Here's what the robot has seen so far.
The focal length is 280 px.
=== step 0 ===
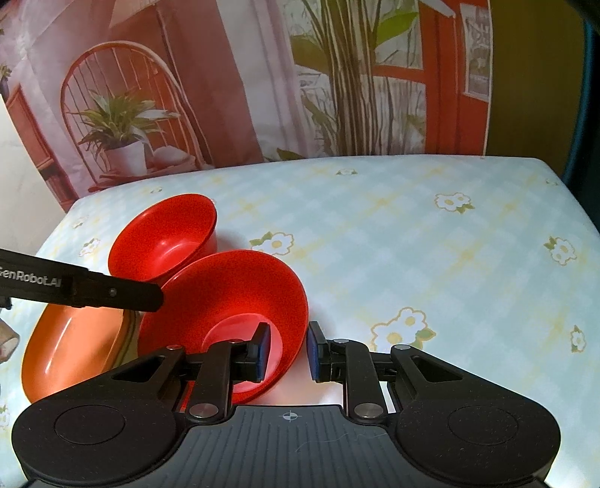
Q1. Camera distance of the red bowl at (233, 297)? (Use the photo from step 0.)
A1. 19.6 cm

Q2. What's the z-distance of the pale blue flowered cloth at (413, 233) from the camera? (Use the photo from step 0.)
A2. 24.9 cm

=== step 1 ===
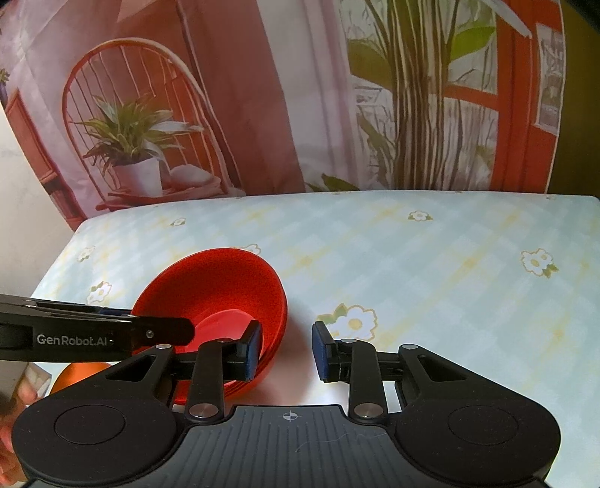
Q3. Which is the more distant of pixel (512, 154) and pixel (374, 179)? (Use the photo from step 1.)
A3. pixel (374, 179)

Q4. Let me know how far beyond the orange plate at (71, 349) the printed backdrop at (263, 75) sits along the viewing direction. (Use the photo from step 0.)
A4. 15.3 cm

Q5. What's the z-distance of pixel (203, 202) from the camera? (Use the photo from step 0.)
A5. 26.8 cm

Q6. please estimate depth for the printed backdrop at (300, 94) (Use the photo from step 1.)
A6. 32.2 cm

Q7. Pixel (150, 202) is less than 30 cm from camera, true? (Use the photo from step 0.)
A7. no

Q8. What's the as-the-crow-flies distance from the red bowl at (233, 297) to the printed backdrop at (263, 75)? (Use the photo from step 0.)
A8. 36.4 cm

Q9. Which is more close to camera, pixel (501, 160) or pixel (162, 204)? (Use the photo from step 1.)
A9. pixel (501, 160)

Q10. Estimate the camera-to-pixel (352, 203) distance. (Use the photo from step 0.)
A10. 29.8 cm

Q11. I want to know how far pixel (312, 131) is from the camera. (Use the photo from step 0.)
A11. 43.0 cm

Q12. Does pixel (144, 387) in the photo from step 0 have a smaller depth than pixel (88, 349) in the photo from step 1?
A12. yes

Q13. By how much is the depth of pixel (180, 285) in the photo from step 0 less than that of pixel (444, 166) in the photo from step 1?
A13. 14.1 cm

